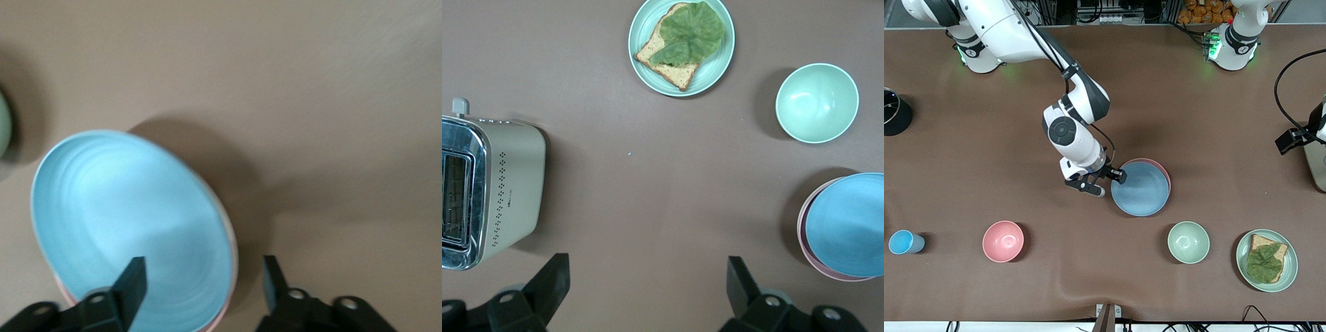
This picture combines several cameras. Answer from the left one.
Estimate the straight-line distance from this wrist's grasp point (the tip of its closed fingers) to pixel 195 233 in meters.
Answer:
0.073

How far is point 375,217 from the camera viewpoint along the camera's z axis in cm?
20.9

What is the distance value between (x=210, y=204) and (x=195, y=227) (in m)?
0.027

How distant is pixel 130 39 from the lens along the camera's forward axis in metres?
0.239

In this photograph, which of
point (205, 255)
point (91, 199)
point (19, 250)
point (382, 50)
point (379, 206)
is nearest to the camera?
point (382, 50)

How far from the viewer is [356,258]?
0.219 meters

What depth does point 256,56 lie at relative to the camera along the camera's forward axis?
0.211 metres

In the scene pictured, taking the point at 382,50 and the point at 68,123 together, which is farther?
the point at 68,123

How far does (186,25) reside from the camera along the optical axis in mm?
222

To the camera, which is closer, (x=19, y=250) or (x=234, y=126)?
(x=234, y=126)

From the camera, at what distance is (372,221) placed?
210 millimetres

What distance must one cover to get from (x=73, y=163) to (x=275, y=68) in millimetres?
191

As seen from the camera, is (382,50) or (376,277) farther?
(376,277)

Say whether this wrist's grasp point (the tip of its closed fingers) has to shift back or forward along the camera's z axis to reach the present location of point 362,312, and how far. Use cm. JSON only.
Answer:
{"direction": "back", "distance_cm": 6.7}

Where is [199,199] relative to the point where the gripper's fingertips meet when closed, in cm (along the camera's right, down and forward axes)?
(-0.9, -3.3, 6.4)

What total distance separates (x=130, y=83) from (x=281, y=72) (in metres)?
0.137

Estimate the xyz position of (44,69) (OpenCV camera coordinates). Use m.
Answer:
(-0.185, -0.101, 0.275)

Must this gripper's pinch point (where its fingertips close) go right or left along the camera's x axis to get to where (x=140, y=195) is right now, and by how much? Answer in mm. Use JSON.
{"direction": "left", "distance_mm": 65}

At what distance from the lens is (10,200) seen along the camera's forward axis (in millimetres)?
331

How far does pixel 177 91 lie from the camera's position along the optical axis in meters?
0.235

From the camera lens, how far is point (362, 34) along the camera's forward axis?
18.7cm

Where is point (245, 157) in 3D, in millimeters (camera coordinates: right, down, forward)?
(19, -8, 229)

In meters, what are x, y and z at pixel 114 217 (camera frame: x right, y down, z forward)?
(-0.106, 0.049, 0.259)

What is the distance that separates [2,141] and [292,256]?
0.313 metres

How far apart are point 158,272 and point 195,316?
0.171 feet

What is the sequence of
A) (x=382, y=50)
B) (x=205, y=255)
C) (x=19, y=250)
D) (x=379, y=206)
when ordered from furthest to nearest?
(x=19, y=250), (x=205, y=255), (x=379, y=206), (x=382, y=50)

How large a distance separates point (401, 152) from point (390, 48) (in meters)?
0.075
